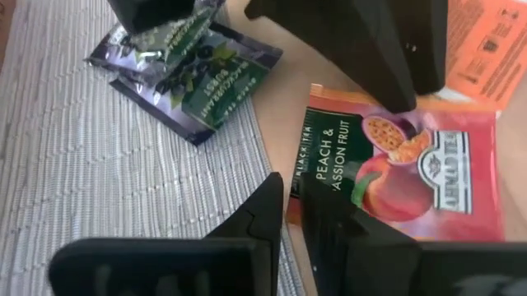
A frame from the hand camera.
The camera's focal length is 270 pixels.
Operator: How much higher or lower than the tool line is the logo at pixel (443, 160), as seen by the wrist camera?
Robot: 1.1 cm up
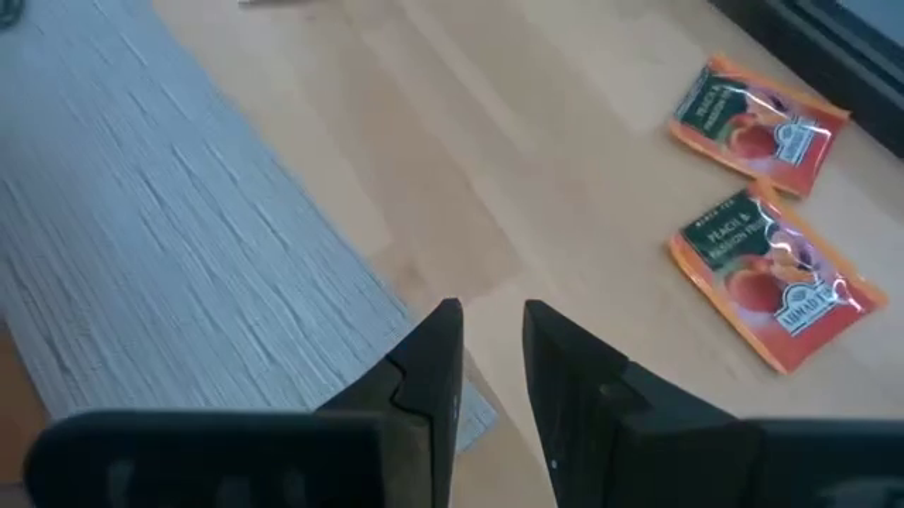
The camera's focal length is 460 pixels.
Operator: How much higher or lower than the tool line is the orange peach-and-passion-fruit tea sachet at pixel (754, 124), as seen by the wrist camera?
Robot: 3.5 cm up
